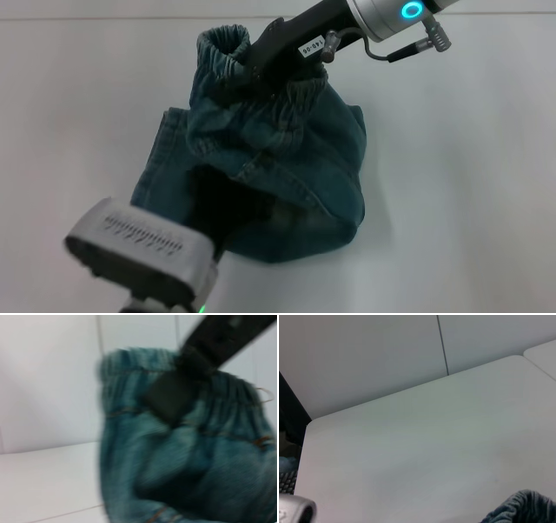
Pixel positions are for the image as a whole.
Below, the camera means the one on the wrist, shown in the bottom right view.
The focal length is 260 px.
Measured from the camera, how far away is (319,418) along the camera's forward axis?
2.282ft

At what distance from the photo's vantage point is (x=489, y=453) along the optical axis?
1.548 feet

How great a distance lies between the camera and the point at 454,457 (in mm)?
485

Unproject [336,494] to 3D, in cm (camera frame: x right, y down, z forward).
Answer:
(-15.3, 13.8, 48.4)

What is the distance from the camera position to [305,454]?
1.950ft

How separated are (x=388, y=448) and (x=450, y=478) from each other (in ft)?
0.512

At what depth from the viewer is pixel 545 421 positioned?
0.498m

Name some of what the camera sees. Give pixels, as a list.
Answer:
- waistband (524, 507)

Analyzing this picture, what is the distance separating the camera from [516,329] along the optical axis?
67.9cm

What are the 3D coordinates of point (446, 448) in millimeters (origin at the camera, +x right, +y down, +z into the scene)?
(52, 55, 507)

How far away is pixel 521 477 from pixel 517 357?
1.261ft

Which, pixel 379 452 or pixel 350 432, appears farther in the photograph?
pixel 350 432

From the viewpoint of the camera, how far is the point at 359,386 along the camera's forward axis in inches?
27.67

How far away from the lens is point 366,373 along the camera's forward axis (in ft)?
2.241

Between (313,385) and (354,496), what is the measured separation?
33.8cm

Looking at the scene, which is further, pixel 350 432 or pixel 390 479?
pixel 350 432

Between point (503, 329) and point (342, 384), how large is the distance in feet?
1.438
